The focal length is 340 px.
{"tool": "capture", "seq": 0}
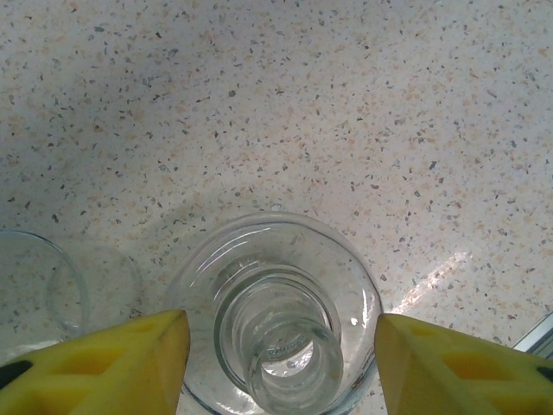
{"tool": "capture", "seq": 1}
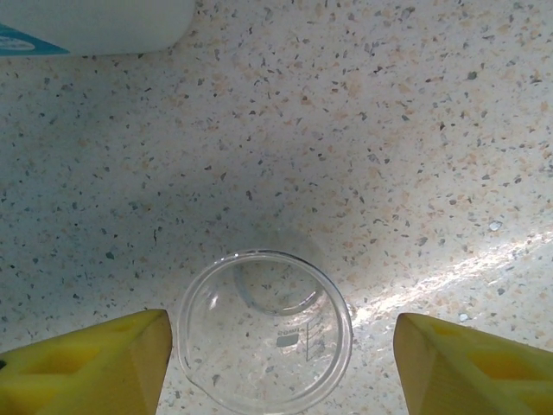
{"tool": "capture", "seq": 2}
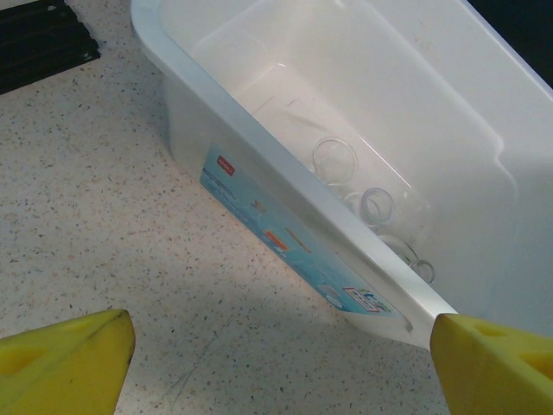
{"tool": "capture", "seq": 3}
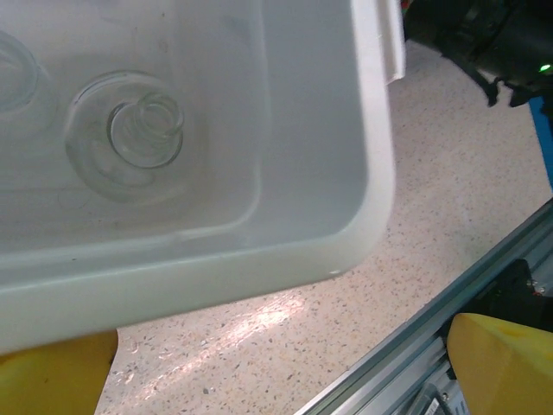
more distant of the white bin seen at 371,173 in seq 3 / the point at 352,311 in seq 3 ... The point at 352,311 in seq 3.
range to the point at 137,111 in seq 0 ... 0.17 m.
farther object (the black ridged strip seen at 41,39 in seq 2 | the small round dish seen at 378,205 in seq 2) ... The small round dish.
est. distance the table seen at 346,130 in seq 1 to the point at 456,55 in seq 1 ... 0.05 m.
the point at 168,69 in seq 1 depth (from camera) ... 0.15 m.
